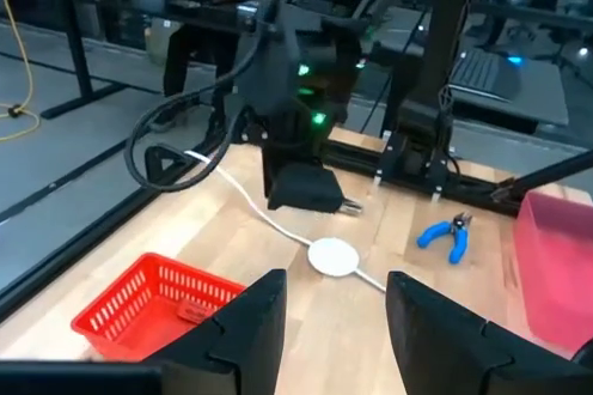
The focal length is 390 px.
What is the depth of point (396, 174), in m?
0.715
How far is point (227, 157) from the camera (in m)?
0.741
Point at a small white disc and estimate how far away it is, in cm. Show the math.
Pixel: (334, 256)
Endpoints: (307, 256), (358, 256)
Size in pixels = 358 − 307 = 51 px
Actual size ≈ 7.1 cm
Distance from the camera = focal length × actual size ÷ size in pixels = 390 × 7.1 ÷ 51 = 54.3 cm
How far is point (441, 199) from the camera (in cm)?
71.0
